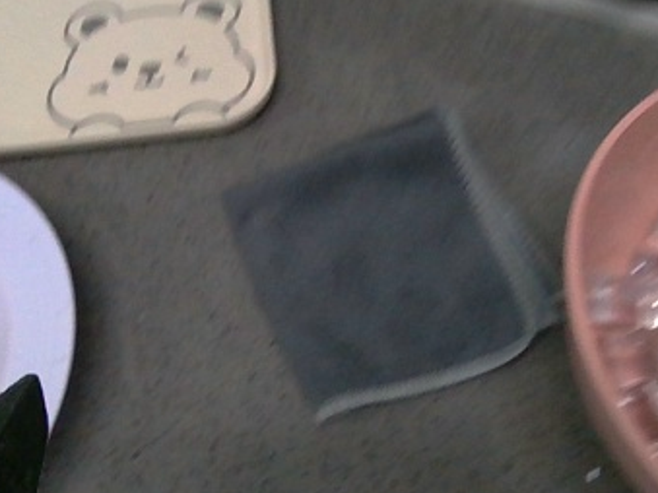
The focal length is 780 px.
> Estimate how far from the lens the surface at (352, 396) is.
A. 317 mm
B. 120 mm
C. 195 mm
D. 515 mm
A. 317 mm
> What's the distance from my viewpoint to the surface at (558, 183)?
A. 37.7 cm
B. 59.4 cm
A. 37.7 cm
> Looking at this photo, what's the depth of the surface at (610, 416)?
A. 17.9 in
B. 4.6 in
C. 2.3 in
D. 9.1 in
D. 9.1 in
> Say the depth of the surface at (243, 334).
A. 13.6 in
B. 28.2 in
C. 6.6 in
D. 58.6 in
A. 13.6 in
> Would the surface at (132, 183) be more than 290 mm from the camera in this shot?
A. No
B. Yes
B. Yes
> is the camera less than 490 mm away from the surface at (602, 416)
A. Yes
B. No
A. Yes
